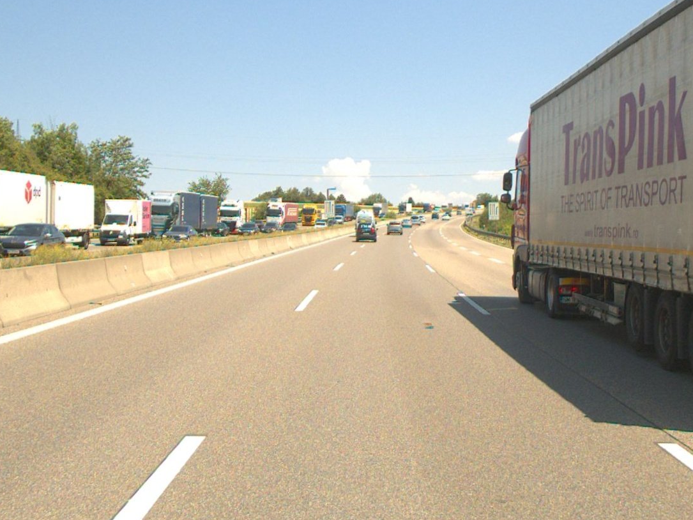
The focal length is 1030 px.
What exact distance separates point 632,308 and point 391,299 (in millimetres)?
9452

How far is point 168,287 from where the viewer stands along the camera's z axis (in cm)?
2564

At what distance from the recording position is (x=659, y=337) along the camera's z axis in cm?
1239

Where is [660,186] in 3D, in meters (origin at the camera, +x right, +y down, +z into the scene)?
(3.72, -0.83, 12.10)

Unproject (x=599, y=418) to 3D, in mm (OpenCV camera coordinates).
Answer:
(2105, 1253, 8550)

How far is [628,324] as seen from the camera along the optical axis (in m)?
13.9

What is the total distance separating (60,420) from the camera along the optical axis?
27.2 ft

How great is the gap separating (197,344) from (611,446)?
7.30 m

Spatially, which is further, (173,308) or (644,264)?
(173,308)

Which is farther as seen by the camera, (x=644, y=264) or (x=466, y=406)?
(x=644, y=264)

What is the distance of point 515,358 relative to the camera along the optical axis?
41.2 ft

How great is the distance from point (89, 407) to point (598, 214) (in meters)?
8.92

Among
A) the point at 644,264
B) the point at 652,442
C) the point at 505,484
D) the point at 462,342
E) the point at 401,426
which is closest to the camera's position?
the point at 505,484

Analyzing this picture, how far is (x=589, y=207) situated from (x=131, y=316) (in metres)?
7.90

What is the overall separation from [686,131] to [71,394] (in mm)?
6946

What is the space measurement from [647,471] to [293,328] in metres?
9.79

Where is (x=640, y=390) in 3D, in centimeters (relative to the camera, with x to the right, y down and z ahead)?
(294, 123, 1025)

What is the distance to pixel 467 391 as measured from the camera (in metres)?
10.0

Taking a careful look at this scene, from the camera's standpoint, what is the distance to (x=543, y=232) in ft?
64.5

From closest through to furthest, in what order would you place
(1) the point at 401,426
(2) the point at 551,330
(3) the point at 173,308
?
(1) the point at 401,426
(2) the point at 551,330
(3) the point at 173,308

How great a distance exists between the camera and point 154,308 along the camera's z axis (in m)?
19.2

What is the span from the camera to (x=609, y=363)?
1213 cm

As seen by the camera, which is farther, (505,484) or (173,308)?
(173,308)
